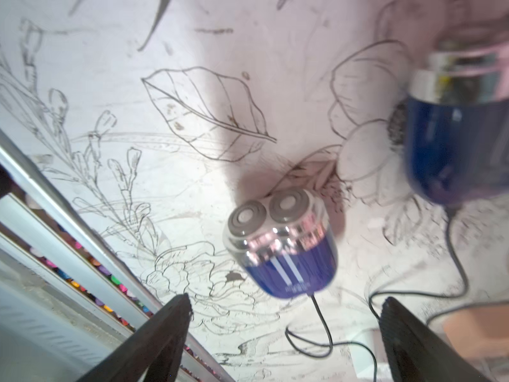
Operator: Could you work out how far sideways the hand has to go to line up with the rounded blue electric shaver near <496, 92>?
Robot: Right 66 mm
Operator: Estimate the left/right move needed to align the gripper with the white strip near <275, 263>.
Robot: Left 5 mm
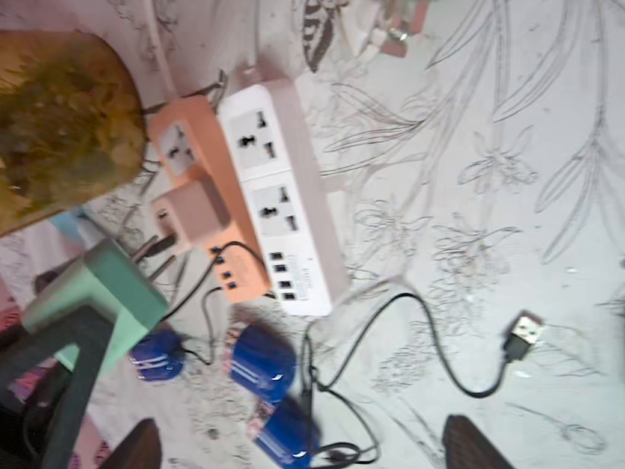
Operator: Could you work out how far sideways the hand has to go to line up with the orange power strip?
Robot: Left 92 mm
